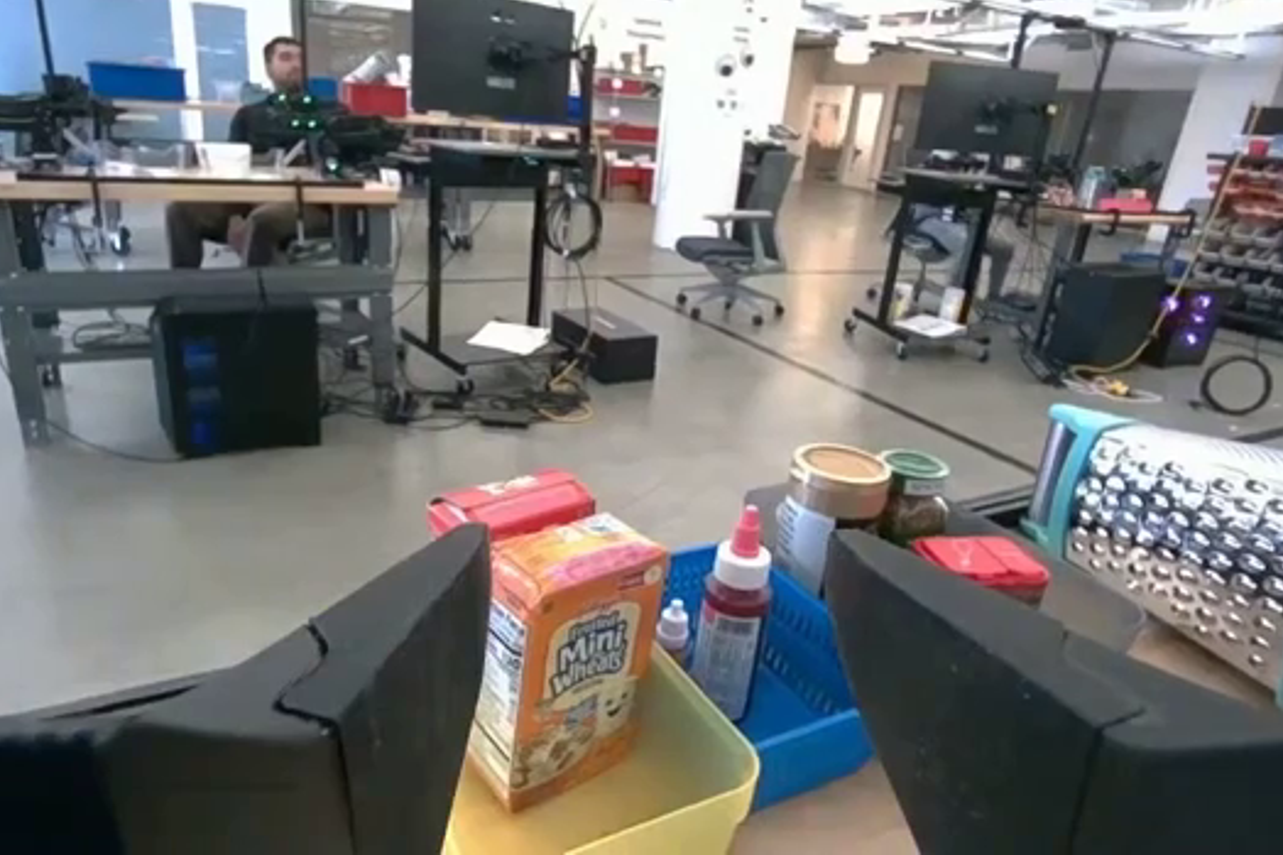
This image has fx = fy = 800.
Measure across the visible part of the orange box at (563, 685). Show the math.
True size ≈ 12.9 cm
Edges: (550, 794), (585, 520)
Apparent size = √((585 - 550)² + (794 - 520)²) = 276 px
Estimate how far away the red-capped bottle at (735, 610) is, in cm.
40.7
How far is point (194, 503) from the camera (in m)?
2.27
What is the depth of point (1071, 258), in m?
3.99
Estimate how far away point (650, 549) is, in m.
0.35
